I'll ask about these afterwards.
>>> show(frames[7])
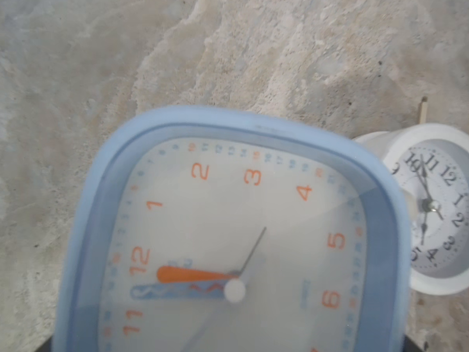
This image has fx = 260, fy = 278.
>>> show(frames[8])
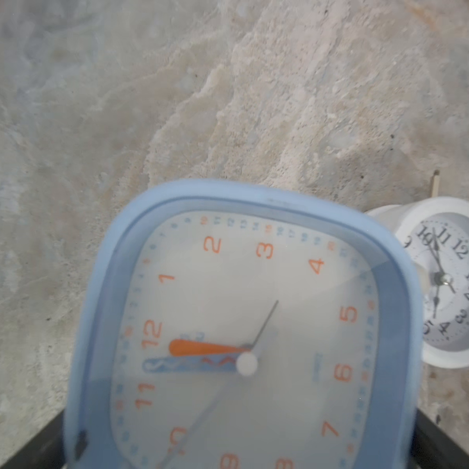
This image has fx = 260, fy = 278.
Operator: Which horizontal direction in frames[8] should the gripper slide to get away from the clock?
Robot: left
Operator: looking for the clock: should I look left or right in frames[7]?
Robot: right
